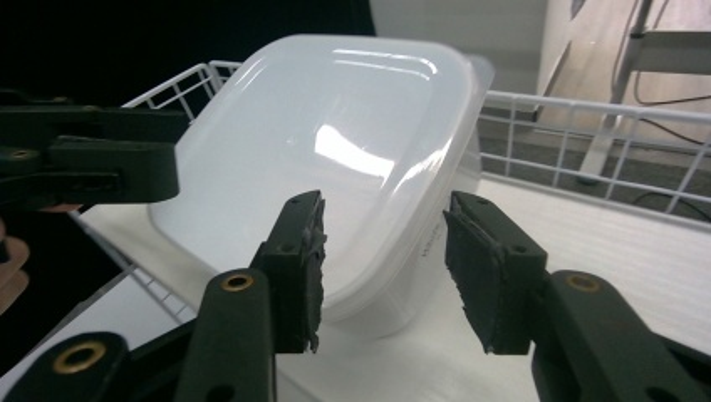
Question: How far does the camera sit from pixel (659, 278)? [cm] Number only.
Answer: 15.2

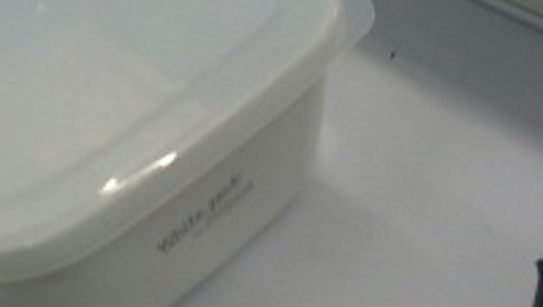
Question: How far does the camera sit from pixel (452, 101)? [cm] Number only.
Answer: 20.3

